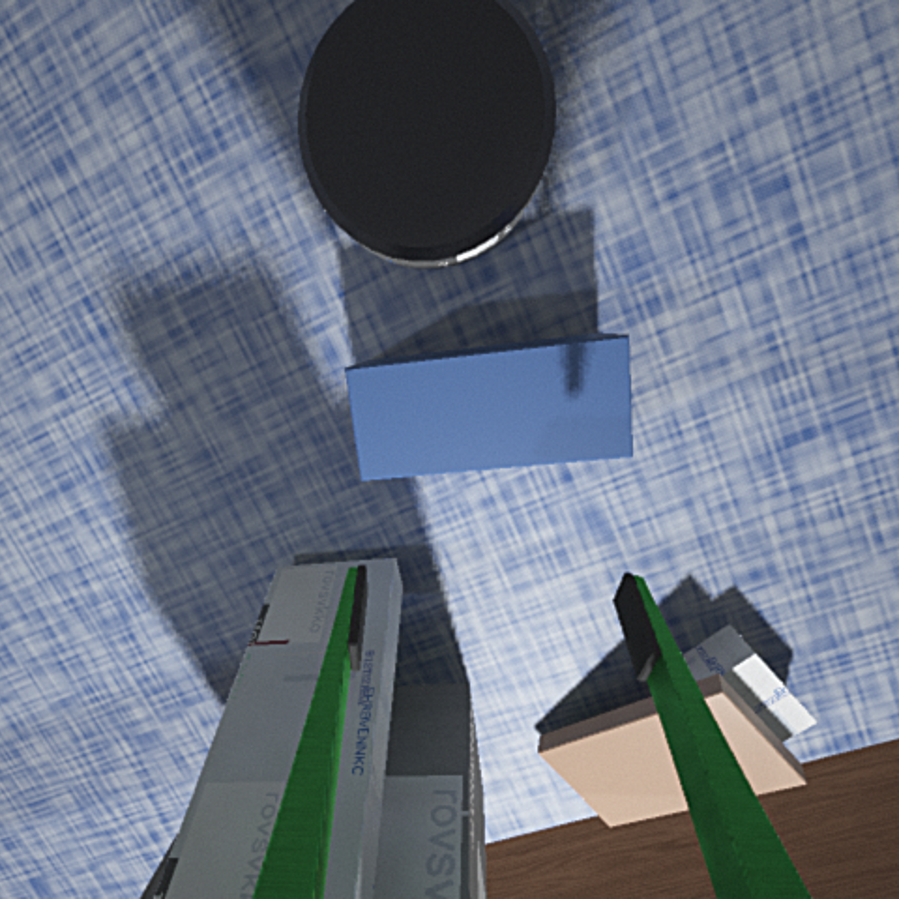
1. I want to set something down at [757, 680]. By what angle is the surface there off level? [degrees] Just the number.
0
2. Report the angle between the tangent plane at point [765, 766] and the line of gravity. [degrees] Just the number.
73
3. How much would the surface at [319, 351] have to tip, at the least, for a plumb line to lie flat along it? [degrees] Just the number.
90
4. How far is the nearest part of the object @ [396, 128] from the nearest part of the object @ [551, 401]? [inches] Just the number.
1.3
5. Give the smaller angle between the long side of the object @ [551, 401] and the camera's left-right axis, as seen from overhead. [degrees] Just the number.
6
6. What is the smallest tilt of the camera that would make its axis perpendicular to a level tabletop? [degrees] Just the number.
13
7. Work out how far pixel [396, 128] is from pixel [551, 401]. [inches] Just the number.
4.0
